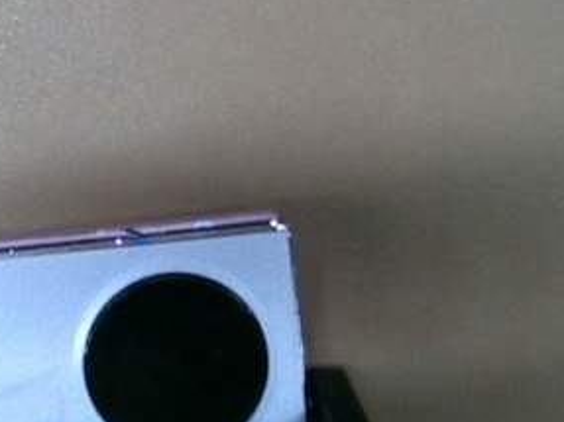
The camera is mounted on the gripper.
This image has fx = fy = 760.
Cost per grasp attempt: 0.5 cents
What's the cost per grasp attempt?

0.5 cents

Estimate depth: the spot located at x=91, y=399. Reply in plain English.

13.2 centimeters, roughly.

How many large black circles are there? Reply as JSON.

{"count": 1}

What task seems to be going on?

Unclear; maybe approaching a pale, flat-faced object

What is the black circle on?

The black circle is on a pale, bluish-white object with a straight edge.

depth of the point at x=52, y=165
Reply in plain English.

I'd estimate 14.4 centimeters.

